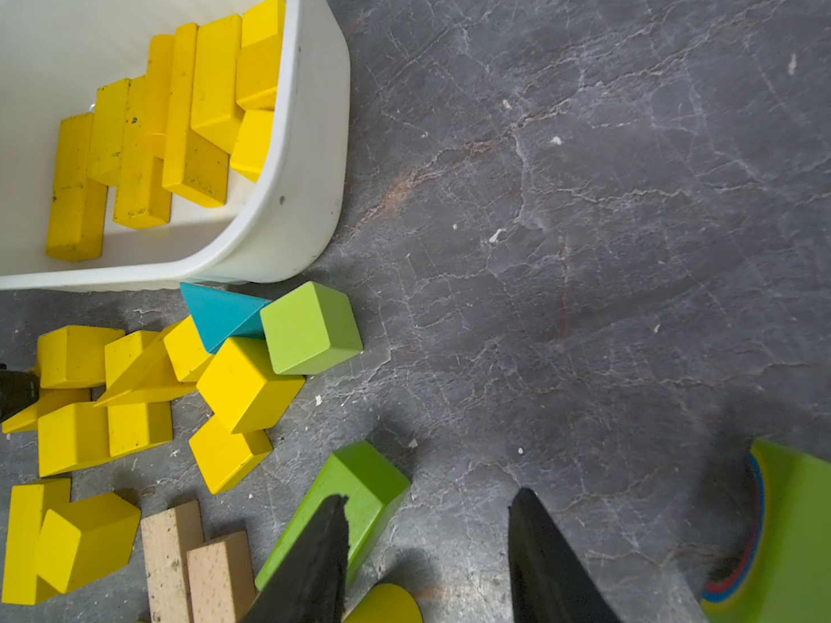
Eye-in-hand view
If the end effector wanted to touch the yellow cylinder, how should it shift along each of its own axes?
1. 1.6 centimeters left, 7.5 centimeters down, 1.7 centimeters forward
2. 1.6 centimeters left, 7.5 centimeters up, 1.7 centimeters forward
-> 1. 1.6 centimeters left, 7.5 centimeters down, 1.7 centimeters forward
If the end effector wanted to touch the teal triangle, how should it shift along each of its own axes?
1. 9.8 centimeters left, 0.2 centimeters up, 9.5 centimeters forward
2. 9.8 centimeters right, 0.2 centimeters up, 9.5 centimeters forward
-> 1. 9.8 centimeters left, 0.2 centimeters up, 9.5 centimeters forward
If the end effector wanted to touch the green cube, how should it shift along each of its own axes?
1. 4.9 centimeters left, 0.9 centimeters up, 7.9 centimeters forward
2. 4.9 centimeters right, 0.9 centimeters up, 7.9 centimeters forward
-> 1. 4.9 centimeters left, 0.9 centimeters up, 7.9 centimeters forward
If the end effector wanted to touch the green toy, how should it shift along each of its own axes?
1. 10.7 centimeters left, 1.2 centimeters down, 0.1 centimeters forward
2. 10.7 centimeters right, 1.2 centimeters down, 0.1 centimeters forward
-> 2. 10.7 centimeters right, 1.2 centimeters down, 0.1 centimeters forward
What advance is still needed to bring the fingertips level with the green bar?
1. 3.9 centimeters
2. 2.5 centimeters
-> 1. 3.9 centimeters
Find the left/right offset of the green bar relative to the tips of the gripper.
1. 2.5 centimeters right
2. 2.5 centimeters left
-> 2. 2.5 centimeters left
